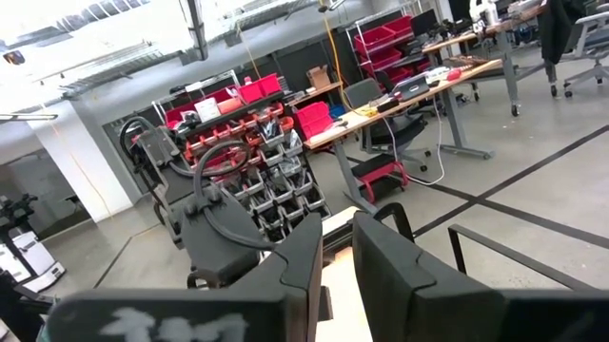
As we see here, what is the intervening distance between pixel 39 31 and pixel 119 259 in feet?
9.338

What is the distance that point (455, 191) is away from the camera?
2.472 m

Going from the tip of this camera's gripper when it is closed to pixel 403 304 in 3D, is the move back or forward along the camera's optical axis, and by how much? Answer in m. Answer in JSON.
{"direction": "back", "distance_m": 0.046}

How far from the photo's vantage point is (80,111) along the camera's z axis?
4.937m

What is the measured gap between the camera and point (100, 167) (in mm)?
5115

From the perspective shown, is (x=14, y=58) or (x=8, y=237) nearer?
(x=14, y=58)

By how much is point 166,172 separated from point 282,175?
6.427ft

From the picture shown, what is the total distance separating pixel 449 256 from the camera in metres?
1.854

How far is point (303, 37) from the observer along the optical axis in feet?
17.351

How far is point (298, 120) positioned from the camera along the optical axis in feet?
8.295

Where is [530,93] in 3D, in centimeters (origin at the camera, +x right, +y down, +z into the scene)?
(283.0, -99.5, 381.0)

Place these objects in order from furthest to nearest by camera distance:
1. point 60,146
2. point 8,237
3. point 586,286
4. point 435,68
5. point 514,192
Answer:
point 60,146
point 8,237
point 435,68
point 514,192
point 586,286

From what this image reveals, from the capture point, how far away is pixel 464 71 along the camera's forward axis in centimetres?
261.6

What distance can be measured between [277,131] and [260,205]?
1.889ft

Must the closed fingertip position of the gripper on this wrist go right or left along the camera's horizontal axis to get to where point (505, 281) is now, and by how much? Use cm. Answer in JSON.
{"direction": "right", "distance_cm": 98.9}

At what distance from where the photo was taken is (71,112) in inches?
191.67

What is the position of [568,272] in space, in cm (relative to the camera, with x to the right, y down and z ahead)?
(124.6, 47.3, 143.4)

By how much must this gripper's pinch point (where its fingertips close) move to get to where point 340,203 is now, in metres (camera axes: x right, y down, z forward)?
(0.327, 0.287, 2.883)

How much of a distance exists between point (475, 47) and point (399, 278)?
424.8 cm

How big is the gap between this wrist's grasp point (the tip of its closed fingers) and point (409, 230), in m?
0.684

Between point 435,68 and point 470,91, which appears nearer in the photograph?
point 435,68

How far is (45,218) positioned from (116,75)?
263.6 centimetres

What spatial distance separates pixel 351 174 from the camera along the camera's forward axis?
286.8cm

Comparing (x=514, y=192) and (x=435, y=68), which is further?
(x=435, y=68)

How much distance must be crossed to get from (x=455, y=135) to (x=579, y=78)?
1.587 m

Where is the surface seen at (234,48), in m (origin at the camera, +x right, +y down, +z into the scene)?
(-1.203, -2.097, 5.168)

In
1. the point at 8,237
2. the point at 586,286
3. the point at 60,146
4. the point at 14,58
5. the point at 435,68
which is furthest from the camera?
the point at 60,146
